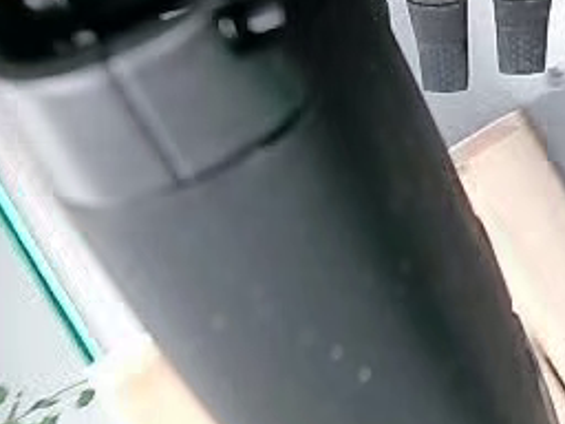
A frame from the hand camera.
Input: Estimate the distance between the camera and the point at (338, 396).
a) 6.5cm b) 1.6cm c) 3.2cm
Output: a
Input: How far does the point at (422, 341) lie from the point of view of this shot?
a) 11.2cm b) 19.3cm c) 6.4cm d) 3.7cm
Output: c
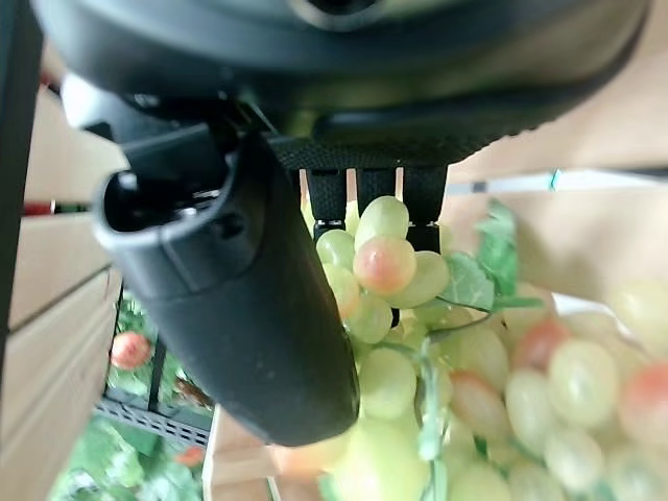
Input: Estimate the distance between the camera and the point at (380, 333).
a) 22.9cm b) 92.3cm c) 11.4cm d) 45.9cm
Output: c
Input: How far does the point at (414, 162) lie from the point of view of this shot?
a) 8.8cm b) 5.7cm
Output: a
